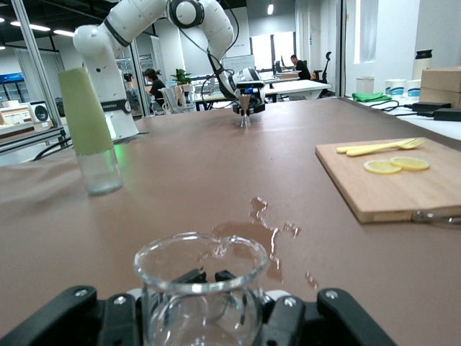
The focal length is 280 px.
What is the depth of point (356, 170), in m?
0.472
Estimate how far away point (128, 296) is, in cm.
11.8
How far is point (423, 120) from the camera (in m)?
0.879
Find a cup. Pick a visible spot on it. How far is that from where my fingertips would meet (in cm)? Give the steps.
Where the fingertips would meet: at (213, 275), depth ≈ 16.4 cm
Cup: at (210, 310), depth ≈ 12.3 cm
Ahead = object depth - fingertip depth = 12.3 - 16.4 = -4.1 cm
Right of the fingertips ≈ 0.1 cm
Down from the fingertips ≈ 0.1 cm
Total distance = √(ahead² + right² + down²) = √((-4.1)² + 0.1² + 0.1²) = 4.1 cm
